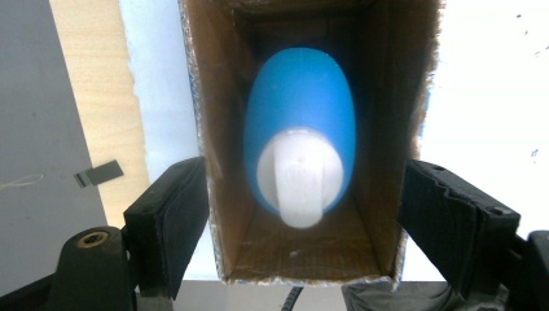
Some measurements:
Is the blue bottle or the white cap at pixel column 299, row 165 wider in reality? the blue bottle
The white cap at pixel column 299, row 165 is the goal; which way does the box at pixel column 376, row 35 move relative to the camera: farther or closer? closer
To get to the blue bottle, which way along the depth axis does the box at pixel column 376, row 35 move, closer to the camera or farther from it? closer
